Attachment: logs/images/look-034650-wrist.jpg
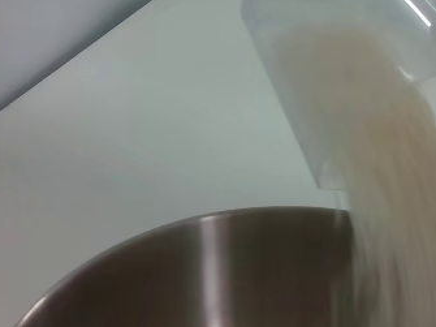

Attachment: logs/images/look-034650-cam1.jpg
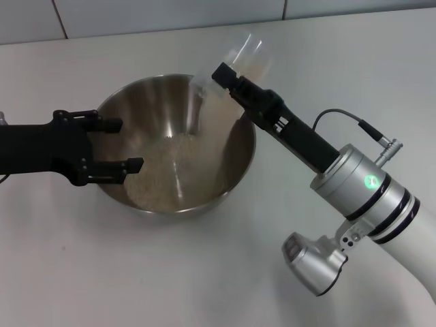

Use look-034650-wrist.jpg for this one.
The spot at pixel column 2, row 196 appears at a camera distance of 50.6 centimeters.
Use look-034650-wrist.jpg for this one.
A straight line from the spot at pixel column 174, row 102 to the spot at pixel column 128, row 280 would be 31.7 centimeters long.
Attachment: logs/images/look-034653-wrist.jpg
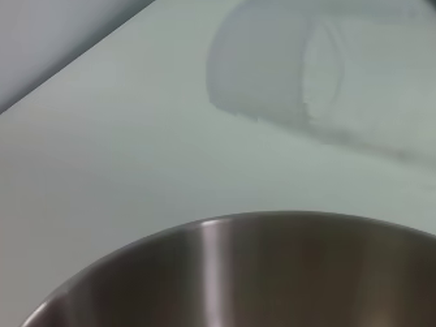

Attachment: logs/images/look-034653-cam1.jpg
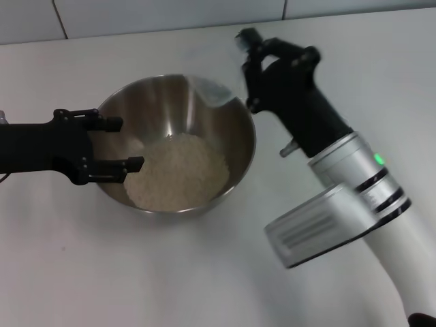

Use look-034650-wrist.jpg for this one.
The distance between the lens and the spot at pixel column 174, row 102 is 61.9 centimeters.
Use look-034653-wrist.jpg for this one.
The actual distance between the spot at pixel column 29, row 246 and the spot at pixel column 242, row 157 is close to 16.4 centimeters.
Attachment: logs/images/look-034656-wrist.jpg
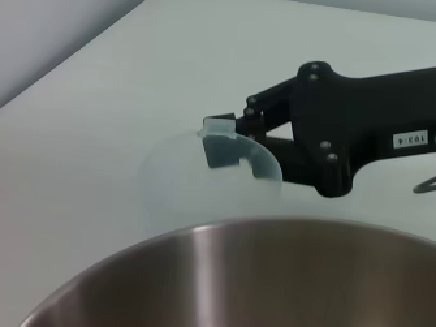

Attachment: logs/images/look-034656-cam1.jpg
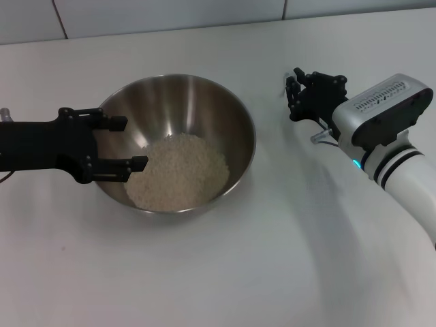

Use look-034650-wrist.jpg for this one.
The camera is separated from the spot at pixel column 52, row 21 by 66.1 centimeters.
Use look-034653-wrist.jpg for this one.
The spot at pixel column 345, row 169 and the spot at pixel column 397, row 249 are 20.8 centimeters apart.
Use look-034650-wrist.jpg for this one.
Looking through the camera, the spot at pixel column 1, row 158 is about 54.3 centimeters away.
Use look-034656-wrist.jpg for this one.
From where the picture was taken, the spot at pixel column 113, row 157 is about 54.9 centimeters away.
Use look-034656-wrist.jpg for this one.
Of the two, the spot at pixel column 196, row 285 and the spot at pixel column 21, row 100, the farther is the spot at pixel column 21, row 100.
